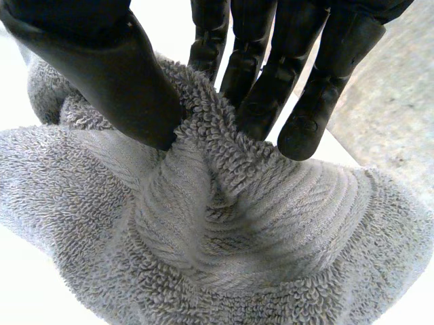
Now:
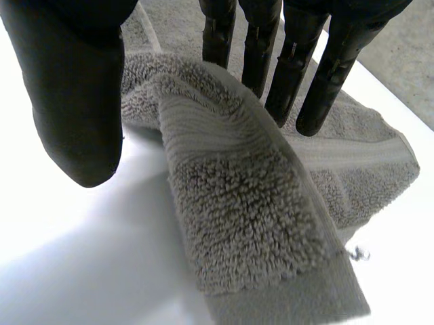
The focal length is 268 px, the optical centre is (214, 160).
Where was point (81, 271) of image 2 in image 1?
out of view
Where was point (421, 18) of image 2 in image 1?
[382, 110]
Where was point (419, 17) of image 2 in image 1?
[380, 109]
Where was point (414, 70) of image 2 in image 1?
[379, 152]
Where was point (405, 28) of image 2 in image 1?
[370, 116]
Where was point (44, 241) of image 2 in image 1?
out of view
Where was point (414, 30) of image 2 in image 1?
[377, 118]
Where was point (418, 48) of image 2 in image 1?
[381, 134]
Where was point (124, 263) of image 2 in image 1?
out of view
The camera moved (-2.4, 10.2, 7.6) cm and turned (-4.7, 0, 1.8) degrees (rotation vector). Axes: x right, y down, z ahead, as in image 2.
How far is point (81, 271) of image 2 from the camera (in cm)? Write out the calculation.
Same point in image 1: out of view, so can't triangulate
Estimated depth ≈ 20.5 cm
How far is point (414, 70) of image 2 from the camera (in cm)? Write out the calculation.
Same point in image 1: (379, 152)
Lens distortion: small
Without the rotation = (379, 152) rotated by (4.7, 0, -1.8) degrees = (379, 125)
Disparity in y = 125 - 70 = 55 px
Pixels from centre = 125 - 160 = -35 px
Depth = (focal length × move down - pixels from centre × move ahead) / disparity = (268 × 10.2 - (-35) × 7.6) / 55 = (2733.6 - (-266)) / 55 = 2999.6 / 55 = 54.5 cm
